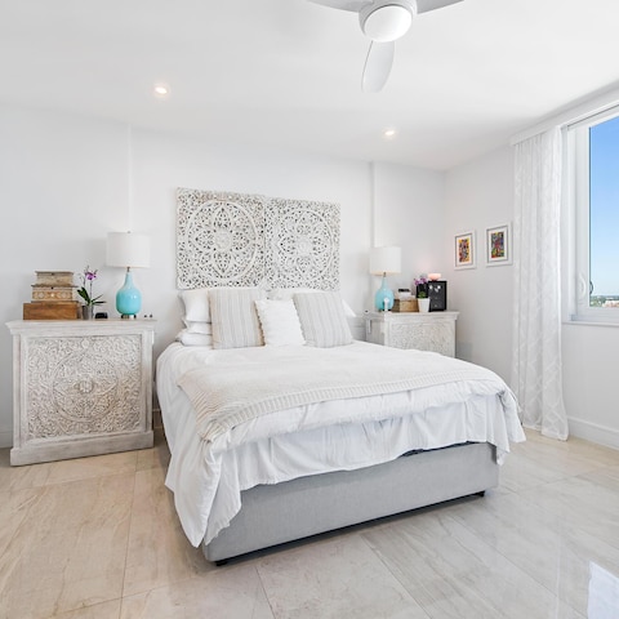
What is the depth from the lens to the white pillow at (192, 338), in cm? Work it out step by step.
Edges: (176, 335), (212, 343)
Real size across the view ≈ 27.6 cm
Size in the image = √((212 − 176)² + (343 − 335)²) = 37 px
Focal length ≈ 370 px
Depth = focal length × real size / size in the image = 370 × 27.6 / 37 = 276.0 cm
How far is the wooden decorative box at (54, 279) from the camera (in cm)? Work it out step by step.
Edges: (35, 278), (73, 279)
Real size across the view ≈ 26.8 cm
Size in the image = √((73 − 35)² + (279 − 278)²) = 38 px
Depth = focal length × real size / size in the image = 370 × 26.8 / 38 = 260.9 cm
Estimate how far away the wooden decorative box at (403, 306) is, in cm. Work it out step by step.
Edges: (392, 308), (418, 306)
Real size across the view ≈ 26.0 cm
Size in the image = √((418 − 392)² + (308 − 306)²) = 26 px
Depth = focal length × real size / size in the image = 370 × 26.0 / 26 = 370.0 cm
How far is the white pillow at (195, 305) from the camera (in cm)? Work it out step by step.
Edges: (195, 288), (195, 322)
Real size across the view ≈ 26.9 cm
Size in the image = 322 − 288 = 34 px
Depth = focal length × real size / size in the image = 370 × 26.9 / 34 = 292.7 cm
